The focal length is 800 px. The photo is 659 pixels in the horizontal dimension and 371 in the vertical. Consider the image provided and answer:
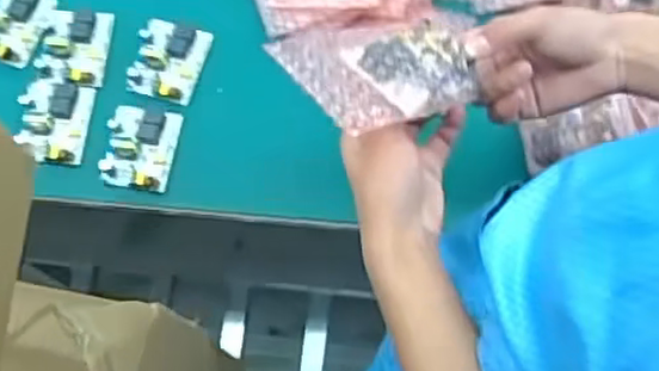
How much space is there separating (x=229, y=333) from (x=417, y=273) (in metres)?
0.67

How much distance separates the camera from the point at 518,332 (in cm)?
42.1

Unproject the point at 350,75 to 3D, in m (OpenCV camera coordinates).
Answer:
(0.013, -0.067, 0.487)

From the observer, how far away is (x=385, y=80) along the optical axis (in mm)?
502

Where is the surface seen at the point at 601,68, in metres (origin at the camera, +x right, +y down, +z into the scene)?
(0.190, -0.082, 0.554)

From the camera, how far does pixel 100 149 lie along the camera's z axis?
77.1 cm

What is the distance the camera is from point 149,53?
31.55 inches

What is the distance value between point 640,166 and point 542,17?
19.9cm

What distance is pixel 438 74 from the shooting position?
0.51 meters

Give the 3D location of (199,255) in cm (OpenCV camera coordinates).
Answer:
(-18.7, 10.2, 115.3)

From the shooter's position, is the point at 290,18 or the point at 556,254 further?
the point at 290,18

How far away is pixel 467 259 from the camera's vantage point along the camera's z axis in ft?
1.85

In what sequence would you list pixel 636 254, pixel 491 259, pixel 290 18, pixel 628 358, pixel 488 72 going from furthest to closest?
pixel 290 18, pixel 488 72, pixel 491 259, pixel 636 254, pixel 628 358

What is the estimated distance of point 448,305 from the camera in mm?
483

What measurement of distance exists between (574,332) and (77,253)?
0.90 metres

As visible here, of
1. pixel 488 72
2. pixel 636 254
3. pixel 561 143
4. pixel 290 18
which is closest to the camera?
pixel 636 254

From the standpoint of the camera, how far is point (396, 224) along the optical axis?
1.642 ft

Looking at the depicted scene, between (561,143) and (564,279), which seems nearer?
(564,279)

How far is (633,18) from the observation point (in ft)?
1.78

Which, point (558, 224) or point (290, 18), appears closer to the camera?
point (558, 224)

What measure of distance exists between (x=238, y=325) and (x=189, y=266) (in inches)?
4.49

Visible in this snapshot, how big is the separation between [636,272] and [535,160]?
415 mm

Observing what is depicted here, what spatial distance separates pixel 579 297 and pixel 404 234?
0.504 feet
